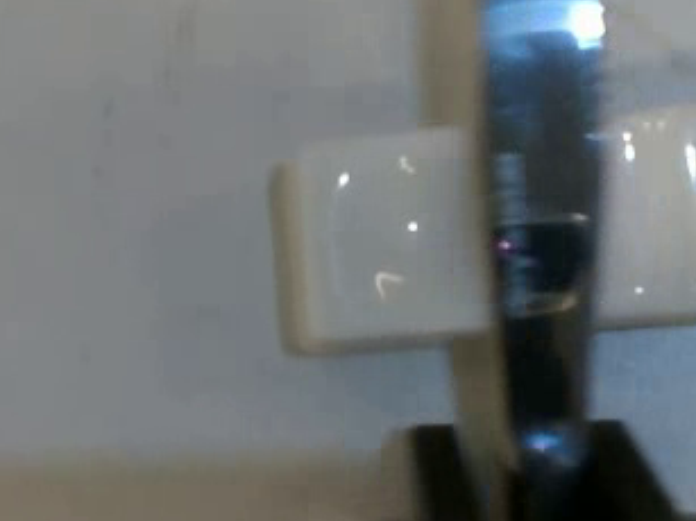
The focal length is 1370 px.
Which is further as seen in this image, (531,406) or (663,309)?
(663,309)

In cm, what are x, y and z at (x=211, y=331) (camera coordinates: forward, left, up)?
(21.3, 2.1, -1.1)

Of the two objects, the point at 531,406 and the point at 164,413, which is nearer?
the point at 531,406

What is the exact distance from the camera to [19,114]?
217 mm

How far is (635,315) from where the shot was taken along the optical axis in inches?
7.81

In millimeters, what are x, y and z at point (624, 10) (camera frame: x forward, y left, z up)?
(217, -43, 39)

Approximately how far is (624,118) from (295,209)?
0.049 m

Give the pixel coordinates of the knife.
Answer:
(536, 155)

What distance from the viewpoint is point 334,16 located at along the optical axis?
0.218 meters

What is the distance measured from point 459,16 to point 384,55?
13 millimetres

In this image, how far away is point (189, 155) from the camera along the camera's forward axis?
21.6 centimetres

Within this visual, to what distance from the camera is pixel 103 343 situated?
213 millimetres

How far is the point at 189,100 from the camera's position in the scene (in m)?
0.217

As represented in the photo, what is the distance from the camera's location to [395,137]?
0.202 meters

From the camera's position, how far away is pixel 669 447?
0.689 ft

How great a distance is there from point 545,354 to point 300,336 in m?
0.047

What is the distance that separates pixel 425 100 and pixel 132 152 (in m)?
0.047
